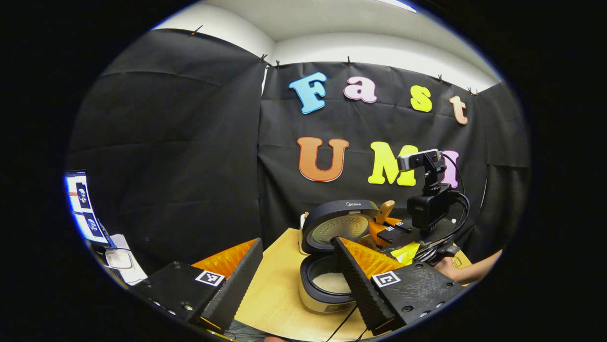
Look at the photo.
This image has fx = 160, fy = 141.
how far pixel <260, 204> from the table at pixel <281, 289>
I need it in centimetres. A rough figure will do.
75

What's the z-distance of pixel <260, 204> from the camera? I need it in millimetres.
1054

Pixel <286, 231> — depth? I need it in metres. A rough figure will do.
0.76

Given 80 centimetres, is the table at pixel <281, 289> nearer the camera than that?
yes

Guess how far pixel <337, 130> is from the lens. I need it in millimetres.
946

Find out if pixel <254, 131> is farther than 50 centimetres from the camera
yes

